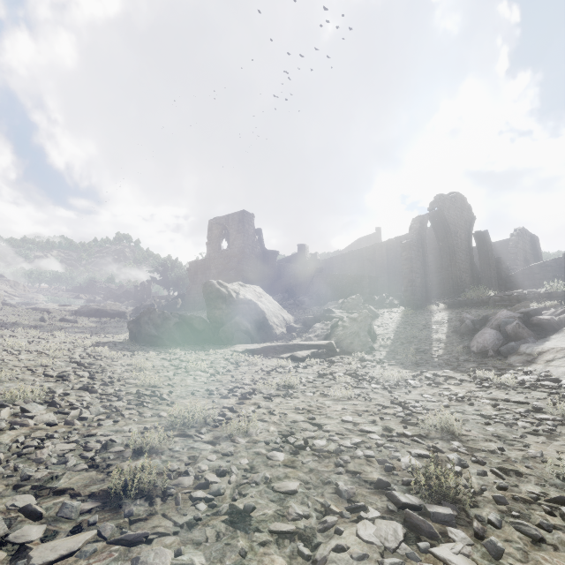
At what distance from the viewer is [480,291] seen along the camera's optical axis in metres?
15.2

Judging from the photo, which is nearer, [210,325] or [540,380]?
[540,380]

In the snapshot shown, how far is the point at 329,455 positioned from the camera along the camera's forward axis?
231cm

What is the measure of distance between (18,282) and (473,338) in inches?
3712

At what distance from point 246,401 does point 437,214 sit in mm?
18491

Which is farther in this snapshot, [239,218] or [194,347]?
[239,218]

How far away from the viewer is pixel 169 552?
1213 mm

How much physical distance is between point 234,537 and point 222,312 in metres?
13.2

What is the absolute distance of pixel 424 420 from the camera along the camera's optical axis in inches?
124

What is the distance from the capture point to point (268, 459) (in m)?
2.21

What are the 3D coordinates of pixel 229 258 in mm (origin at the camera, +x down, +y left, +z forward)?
(-2809, 6180, 32688)

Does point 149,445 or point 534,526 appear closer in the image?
point 534,526

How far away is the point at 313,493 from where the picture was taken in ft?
5.80

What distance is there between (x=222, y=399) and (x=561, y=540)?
3.58m

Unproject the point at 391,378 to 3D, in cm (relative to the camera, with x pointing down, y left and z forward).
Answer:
(181, -206, 535)

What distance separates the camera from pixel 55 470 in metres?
1.90

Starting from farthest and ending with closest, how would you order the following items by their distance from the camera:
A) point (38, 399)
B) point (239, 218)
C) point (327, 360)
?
point (239, 218) → point (327, 360) → point (38, 399)

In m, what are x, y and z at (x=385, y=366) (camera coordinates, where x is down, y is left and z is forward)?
(2.14, -2.61, 7.16)

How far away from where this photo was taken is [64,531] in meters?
1.35

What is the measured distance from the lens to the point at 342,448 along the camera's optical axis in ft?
7.85

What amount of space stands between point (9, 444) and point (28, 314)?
30254mm

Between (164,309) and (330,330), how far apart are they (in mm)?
31152

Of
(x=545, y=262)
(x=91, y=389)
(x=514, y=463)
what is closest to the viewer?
(x=514, y=463)
